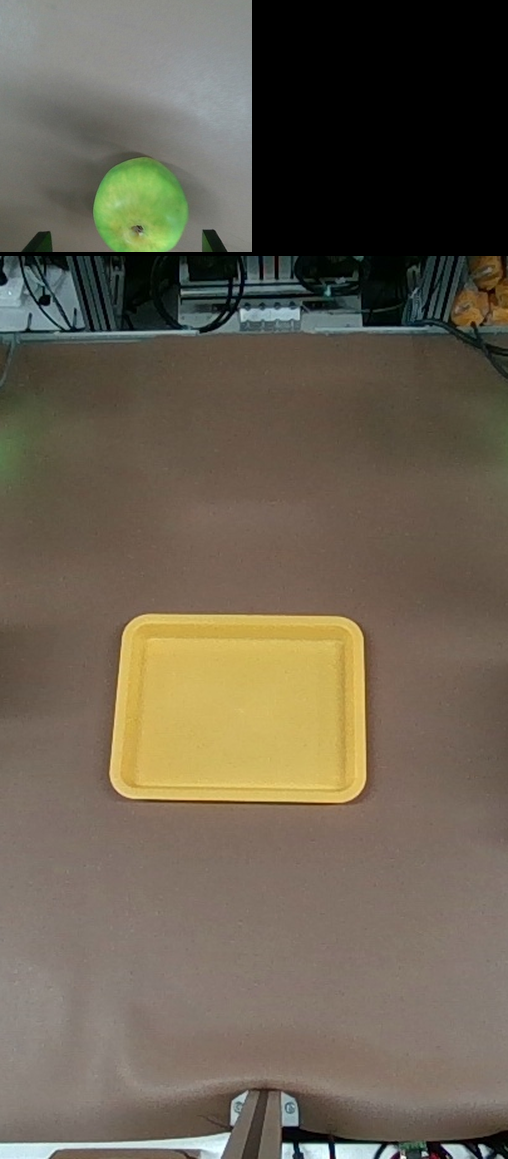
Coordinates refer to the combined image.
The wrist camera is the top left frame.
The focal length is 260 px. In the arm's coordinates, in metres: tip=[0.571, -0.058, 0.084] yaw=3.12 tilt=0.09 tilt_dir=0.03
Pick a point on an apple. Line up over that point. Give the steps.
Apple: pixel (140, 208)
Spot straight below the gripper: (130, 222)
Error right in the picture: about 0.008 m
Error up in the picture: about 0.010 m
Picture right, in the arm's axes = (cos(yaw), sin(yaw)) = (cos(3.12), sin(3.12)) = (-1.000, 0.022)
Picture up, in the arm's axes = (-sin(yaw), cos(yaw)) = (-0.022, -1.000)
Move = error right * picture right + error up * picture up = 0.008 * (-1.000, 0.022) + 0.010 * (-0.022, -1.000) = (-0.008, -0.010) m
Target = tip + move = (0.571, -0.058) + (-0.008, -0.010) = (0.563, -0.068) m
Distance to move = sqrt((-0.008)^2 + (-0.010)^2) = 0.013 m
Lined up to begin with (within 0.02 m)? 0.013 < 0.02, so yes
